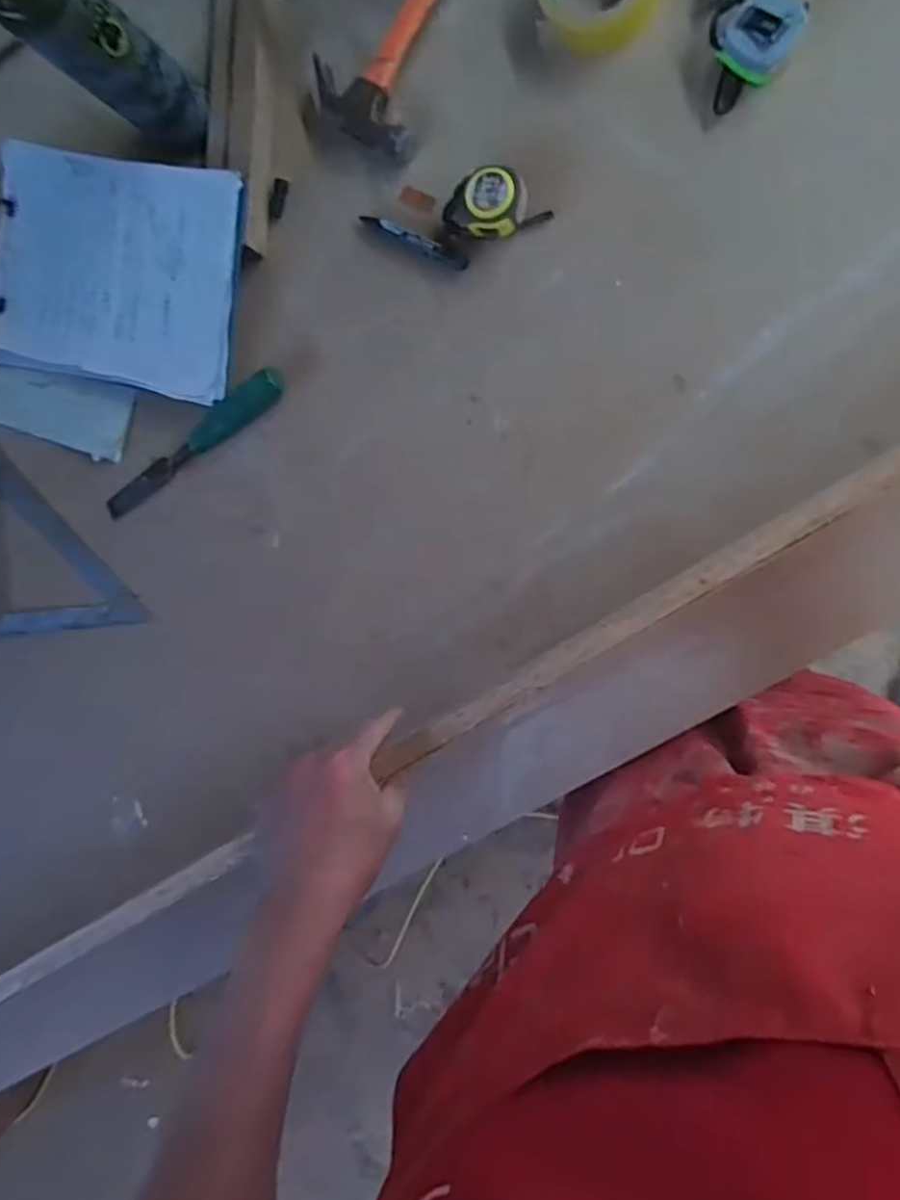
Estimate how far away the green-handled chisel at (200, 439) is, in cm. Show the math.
Edge pixels: (106, 505), (281, 376)
Actual span parallel to the image plane ≈ 21.0 cm
Apparent span = √((281 − 106)² + (505 − 376)²) = 217 px
Focal length ≈ 700 px
Distance = focal length × actual span / apparent span = 700 × 21.0 / 217 = 67.7 cm
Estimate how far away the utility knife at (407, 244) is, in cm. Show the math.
Edge pixels: (358, 222), (469, 259)
Actual span parallel to the image plane ≈ 10.4 cm
Apparent span = √((469 − 358)² + (259 − 222)²) = 117 px
Distance = focal length × actual span / apparent span = 700 × 10.4 / 117 = 62.2 cm
